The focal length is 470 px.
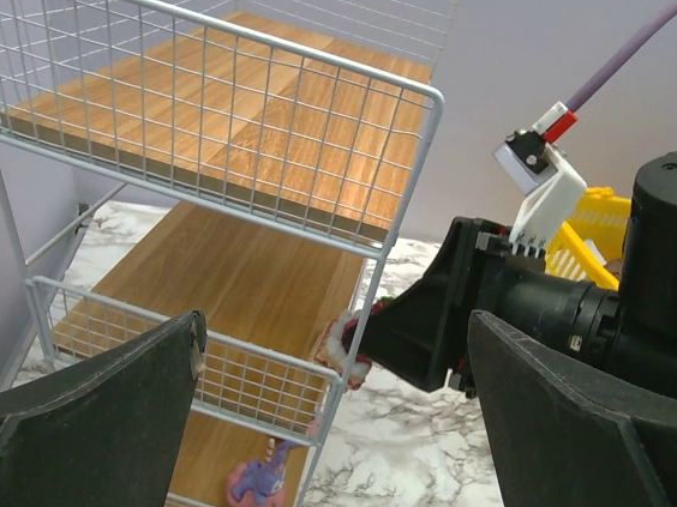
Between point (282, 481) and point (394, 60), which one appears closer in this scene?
point (394, 60)

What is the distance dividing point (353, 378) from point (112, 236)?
0.590 metres

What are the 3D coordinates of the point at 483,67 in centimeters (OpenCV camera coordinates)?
(23.6, -30.3, 76.2)

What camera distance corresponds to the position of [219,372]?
1.066 feet

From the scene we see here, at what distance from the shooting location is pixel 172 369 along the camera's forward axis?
0.413ft

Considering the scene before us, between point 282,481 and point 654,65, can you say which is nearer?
point 282,481

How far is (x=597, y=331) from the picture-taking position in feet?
0.712

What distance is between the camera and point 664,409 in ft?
0.230

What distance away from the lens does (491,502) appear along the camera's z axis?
56.1 cm

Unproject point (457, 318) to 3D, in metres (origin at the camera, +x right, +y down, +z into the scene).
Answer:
(0.066, 0.036, 0.258)

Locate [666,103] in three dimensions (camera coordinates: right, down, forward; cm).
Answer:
(59.4, -27.2, 82.7)

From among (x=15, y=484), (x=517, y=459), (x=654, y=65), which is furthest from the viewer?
(x=654, y=65)

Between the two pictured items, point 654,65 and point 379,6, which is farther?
point 654,65

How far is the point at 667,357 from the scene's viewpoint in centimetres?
19.6

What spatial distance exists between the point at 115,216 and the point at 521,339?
82.1cm

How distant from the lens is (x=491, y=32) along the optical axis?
2.390 ft

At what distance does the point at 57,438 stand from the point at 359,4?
19.66 inches

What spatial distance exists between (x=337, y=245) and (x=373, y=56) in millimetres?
276

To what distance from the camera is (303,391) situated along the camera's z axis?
32.6 centimetres

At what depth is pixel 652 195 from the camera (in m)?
0.171

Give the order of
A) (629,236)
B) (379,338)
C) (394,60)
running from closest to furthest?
(629,236) < (379,338) < (394,60)

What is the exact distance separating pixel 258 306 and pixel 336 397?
128mm

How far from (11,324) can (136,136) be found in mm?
518
